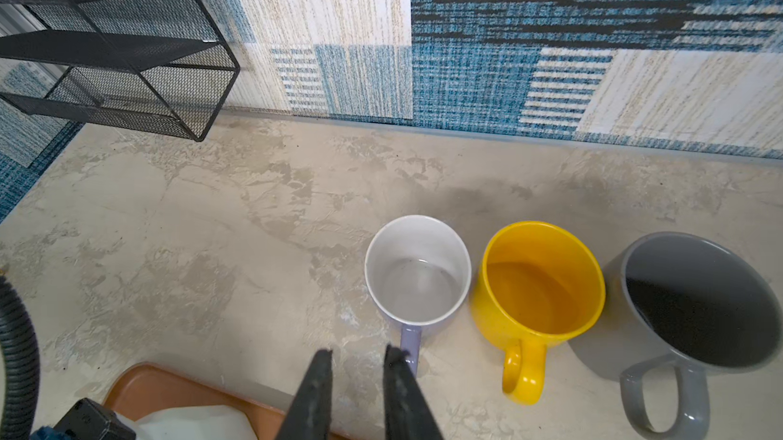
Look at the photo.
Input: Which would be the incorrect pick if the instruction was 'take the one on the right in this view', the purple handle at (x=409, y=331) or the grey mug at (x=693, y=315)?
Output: the purple handle
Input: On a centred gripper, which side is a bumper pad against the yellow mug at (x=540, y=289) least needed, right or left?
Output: left
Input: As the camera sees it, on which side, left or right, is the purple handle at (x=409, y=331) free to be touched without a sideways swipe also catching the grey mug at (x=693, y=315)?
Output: left
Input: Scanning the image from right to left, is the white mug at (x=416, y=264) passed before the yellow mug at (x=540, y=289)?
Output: no
